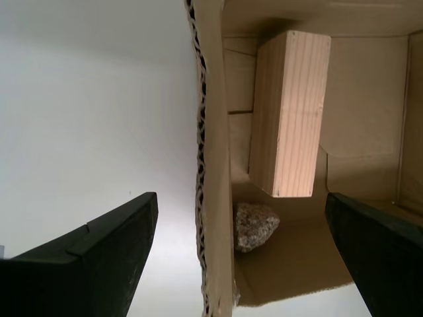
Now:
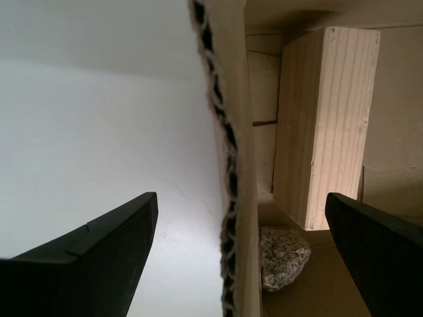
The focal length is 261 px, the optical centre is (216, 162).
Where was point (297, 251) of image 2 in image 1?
[267, 220]
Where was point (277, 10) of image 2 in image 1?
[252, 17]
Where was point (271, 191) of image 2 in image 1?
[248, 172]
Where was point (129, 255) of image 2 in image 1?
on the gripper
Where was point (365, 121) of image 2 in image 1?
[321, 107]
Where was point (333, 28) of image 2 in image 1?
[294, 31]
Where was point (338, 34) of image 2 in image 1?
[297, 37]
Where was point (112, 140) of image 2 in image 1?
[110, 122]
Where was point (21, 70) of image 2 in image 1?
[33, 57]
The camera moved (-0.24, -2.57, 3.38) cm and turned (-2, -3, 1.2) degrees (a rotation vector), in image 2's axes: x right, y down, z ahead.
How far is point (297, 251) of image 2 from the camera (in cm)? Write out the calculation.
Match in image 1: (267, 220)
Lens distortion: small
With the camera's turn undone = (267, 220) rotated by (2, 3, -1.2) degrees = (282, 210)
Disparity in y = 210 − 251 = -41 px
Pixels from centre = 210 − 162 = 48 px
Depth = (focal length × move down − pixels from centre × move ahead) / disparity = (261 × (-2.57) − 48 × 3.38) / (-41) = (-670.77 − 162.24) / (-41) = -833.01 / (-41) = 20.3 cm
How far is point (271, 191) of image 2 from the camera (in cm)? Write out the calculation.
Match in image 1: (248, 172)
Lens distortion: small
With the camera's turn undone = (248, 172) rotated by (2, 3, -1.2) degrees = (262, 162)
Disparity in y = 162 − 191 = -29 px
Pixels from centre = 162 − 162 = 0 px
Depth = (focal length × move down − pixels from centre × move ahead) / disparity = (261 × (-2.57) − 0 × 3.38) / (-29) = (-670.77 − 0) / (-29) = -670.77 / (-29) = 23.1 cm
